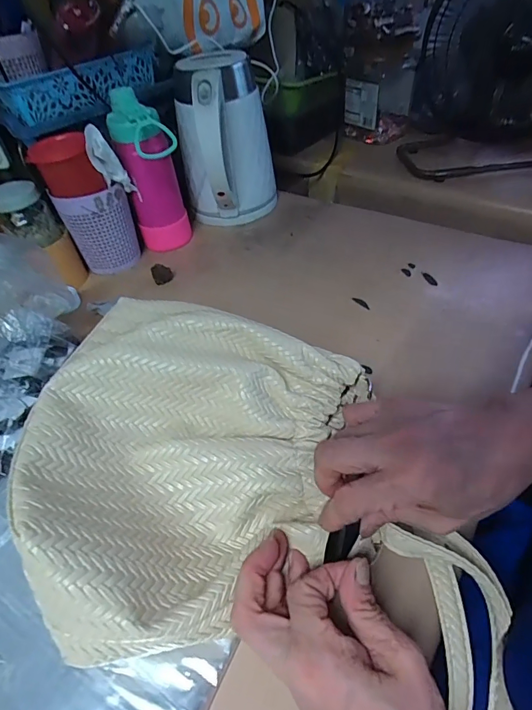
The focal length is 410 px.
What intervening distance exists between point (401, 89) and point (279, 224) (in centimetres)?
47.8

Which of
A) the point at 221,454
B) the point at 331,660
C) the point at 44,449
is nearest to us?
the point at 331,660

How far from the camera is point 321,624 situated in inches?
8.68

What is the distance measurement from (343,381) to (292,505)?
0.109 metres

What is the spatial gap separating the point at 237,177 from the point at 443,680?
622 millimetres

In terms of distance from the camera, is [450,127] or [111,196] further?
[450,127]

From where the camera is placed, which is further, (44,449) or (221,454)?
(221,454)

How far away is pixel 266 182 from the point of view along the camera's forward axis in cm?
67.3

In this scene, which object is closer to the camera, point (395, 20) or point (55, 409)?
point (55, 409)

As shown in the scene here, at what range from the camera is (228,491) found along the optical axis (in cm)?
30.2

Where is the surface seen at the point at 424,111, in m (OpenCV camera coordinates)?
(0.364, -0.561, 0.945)

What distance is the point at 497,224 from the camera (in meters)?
0.694

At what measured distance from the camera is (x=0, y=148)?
547 mm

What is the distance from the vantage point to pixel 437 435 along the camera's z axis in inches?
9.36

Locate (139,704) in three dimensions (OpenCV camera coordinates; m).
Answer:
(-0.076, 0.211, 0.249)

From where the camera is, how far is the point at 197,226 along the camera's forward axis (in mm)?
698

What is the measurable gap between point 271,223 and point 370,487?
0.531 meters

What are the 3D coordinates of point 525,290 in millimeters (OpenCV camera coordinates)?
(316, -79, 500)

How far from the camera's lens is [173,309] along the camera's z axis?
1.282 feet

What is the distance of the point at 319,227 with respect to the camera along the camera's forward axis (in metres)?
0.655

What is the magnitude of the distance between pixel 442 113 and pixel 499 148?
0.147 meters

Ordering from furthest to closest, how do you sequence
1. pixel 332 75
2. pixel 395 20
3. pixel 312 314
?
pixel 332 75
pixel 395 20
pixel 312 314

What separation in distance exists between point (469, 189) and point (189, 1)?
0.552 meters
